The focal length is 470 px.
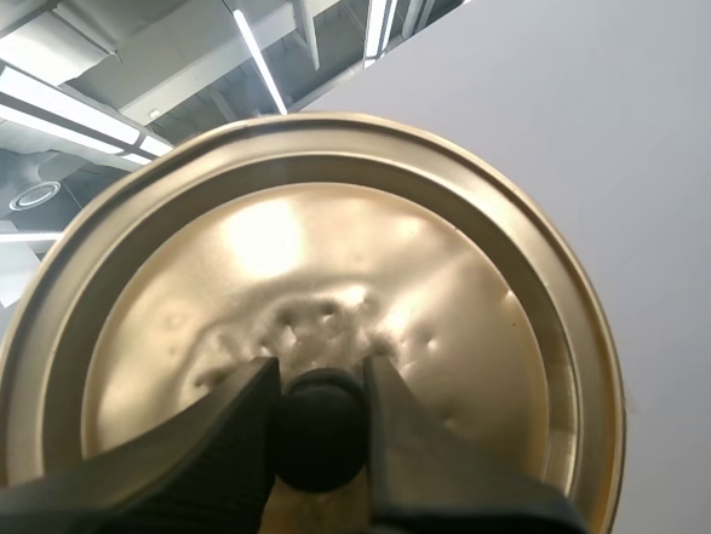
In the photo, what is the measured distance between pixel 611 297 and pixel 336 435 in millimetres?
361

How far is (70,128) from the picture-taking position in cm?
174.1

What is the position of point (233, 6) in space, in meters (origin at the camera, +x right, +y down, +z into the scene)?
(-0.735, -1.570, 2.805)

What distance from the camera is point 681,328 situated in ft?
1.332

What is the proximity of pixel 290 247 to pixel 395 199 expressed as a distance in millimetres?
37

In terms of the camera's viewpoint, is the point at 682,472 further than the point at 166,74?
No

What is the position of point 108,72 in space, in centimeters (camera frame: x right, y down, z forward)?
(-148.4, -117.5, 283.3)

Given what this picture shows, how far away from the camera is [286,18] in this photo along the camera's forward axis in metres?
3.099

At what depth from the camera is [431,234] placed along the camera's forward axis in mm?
151

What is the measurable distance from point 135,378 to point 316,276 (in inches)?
2.45

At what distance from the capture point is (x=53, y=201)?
306.9 cm

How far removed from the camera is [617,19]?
15.22 inches

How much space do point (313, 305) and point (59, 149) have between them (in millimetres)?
3099

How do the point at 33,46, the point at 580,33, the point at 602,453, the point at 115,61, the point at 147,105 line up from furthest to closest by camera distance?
the point at 147,105
the point at 115,61
the point at 33,46
the point at 580,33
the point at 602,453

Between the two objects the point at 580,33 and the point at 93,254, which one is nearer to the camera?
the point at 93,254

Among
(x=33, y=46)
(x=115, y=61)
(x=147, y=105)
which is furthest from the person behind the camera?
(x=147, y=105)

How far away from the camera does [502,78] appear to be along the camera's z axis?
38.7cm

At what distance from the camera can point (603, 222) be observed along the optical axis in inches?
15.61

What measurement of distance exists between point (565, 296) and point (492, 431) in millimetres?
47

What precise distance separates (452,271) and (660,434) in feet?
1.279

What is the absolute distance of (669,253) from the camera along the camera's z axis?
400 mm

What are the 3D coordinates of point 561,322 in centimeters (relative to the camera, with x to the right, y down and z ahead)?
(6.2, 1.7, 14.1)
